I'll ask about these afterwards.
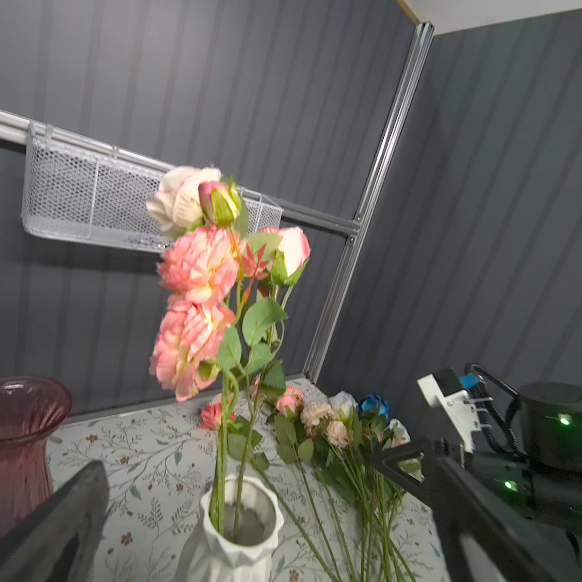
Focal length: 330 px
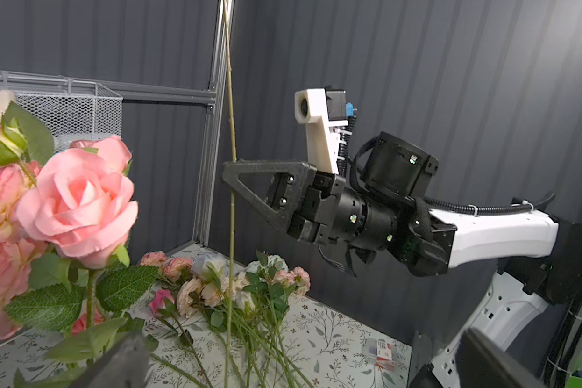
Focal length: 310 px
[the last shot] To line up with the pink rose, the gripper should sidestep left.
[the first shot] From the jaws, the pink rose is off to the left as seen in the photo.
